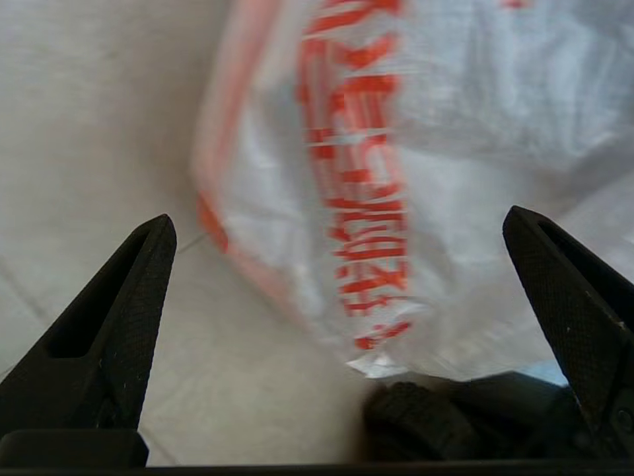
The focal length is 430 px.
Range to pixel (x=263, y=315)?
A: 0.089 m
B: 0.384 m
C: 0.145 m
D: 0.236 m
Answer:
B
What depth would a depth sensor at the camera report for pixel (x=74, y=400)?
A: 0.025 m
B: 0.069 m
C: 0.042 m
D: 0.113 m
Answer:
B
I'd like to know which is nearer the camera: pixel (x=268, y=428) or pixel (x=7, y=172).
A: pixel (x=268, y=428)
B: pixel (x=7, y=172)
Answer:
B
